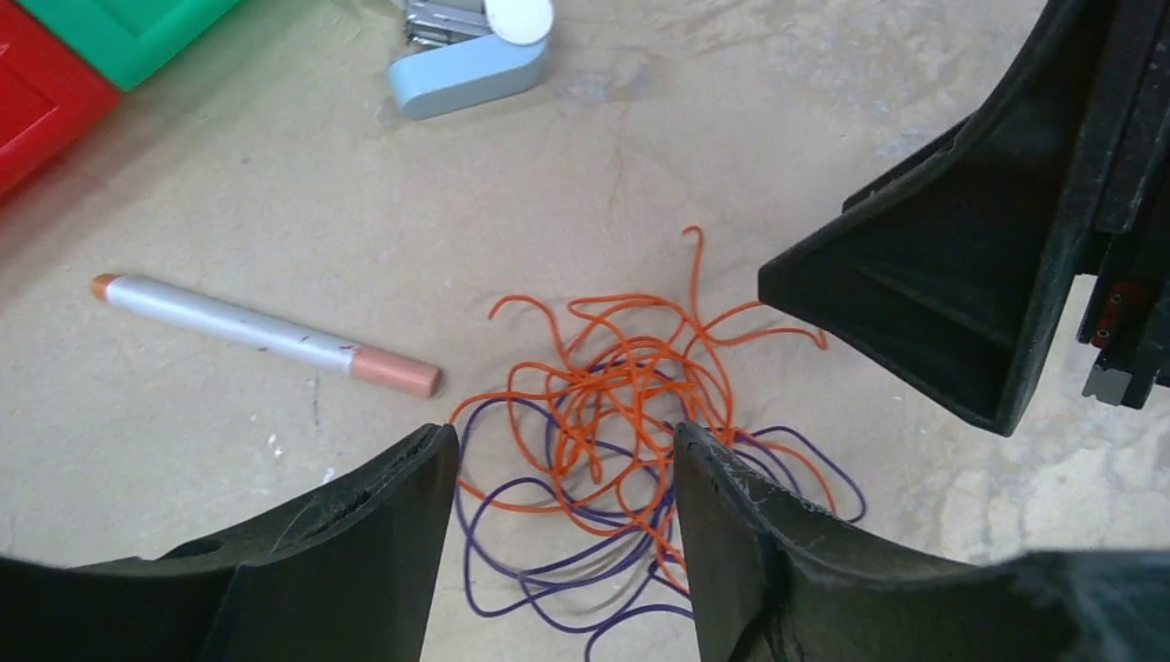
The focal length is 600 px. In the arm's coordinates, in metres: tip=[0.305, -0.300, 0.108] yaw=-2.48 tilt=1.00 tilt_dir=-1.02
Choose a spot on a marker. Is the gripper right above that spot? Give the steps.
Marker: at (148, 297)
Going straight down, the gripper lands at: (533, 434)
Offset right in the picture ~ -0.140 m
Offset up in the picture ~ 0.048 m
Picture right, in the arm's axes = (cos(yaw), sin(yaw)) = (cos(-2.48), sin(-2.48)) = (-0.789, -0.614)
Picture up, in the arm's axes = (-sin(yaw), cos(yaw)) = (0.614, -0.789)
Move = offset right * picture right + offset up * picture up = -0.140 * (-0.789, -0.614) + 0.048 * (0.614, -0.789) = (0.140, 0.048) m
New position = tip + move = (0.305, -0.300) + (0.140, 0.048) = (0.445, -0.252) m
Length of the move = sqrt(0.140**2 + 0.048**2) = 0.148 m
Lined up (within 0.02 m)? 0.148 >= 0.02, so no
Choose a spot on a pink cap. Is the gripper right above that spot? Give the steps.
Pink cap: at (384, 368)
Going straight down, the gripper lands at: (533, 434)
Offset right in the picture ~ -0.057 m
Offset up in the picture ~ 0.024 m
Picture right, in the arm's axes = (cos(yaw), sin(yaw)) = (cos(-2.48), sin(-2.48)) = (-0.789, -0.614)
Picture up, in the arm's axes = (-sin(yaw), cos(yaw)) = (0.614, -0.789)
Move = offset right * picture right + offset up * picture up = -0.057 * (-0.789, -0.614) + 0.024 * (0.614, -0.789) = (0.060, 0.016) m
New position = tip + move = (0.305, -0.300) + (0.060, 0.016) = (0.365, -0.284) m
Length of the move = sqrt(0.060**2 + 0.016**2) = 0.062 m
Lined up (within 0.02 m)? 0.062 >= 0.02, so no
